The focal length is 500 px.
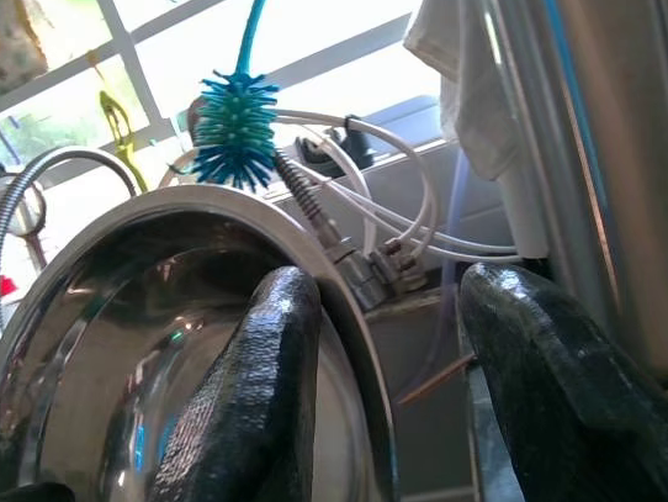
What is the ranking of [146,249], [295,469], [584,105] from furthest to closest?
[584,105] > [146,249] > [295,469]

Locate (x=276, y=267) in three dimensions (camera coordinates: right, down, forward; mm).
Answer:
(-16, 4, 131)

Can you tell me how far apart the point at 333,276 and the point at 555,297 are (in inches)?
1.83

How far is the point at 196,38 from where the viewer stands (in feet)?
1.809

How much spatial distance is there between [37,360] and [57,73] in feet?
1.790

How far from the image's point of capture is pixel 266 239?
124 millimetres

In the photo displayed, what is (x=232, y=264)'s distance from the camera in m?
0.149

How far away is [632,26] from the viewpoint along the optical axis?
0.175 metres

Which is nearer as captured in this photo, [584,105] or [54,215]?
[584,105]

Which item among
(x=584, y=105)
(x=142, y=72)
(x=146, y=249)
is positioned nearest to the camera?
(x=146, y=249)

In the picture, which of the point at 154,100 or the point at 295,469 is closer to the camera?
the point at 295,469

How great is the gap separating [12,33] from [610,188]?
2.200 ft

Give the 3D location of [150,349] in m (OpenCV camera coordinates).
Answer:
(-0.064, 0.034, 0.170)

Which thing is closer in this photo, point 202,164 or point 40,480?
point 40,480

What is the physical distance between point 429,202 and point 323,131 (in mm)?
207

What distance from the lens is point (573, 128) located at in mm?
196

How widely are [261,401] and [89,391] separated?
0.444 feet

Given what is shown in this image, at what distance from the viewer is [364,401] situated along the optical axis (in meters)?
0.102

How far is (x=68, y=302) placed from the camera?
162 mm

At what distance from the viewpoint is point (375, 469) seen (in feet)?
0.326

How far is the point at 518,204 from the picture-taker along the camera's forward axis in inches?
14.30

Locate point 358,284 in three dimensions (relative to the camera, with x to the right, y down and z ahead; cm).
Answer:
(1.7, 2.4, 35.5)
